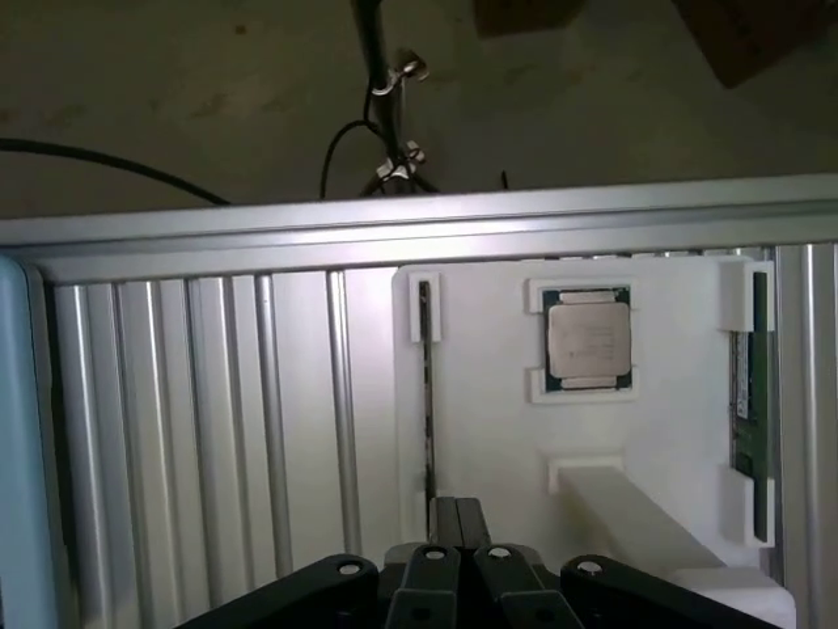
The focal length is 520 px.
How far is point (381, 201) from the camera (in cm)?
28.1
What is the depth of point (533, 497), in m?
0.277
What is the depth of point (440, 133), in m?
1.127
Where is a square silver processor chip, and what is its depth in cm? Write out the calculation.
Location: (589, 334)
Edges: (587, 302), (590, 385)
Apparent size = √((590 - 587)² + (385 - 302)²) = 83 px
True size ≈ 4.2 cm
Distance from the camera = focal length × true size / apparent size = 520 × 4.2 / 83 = 26.3 cm
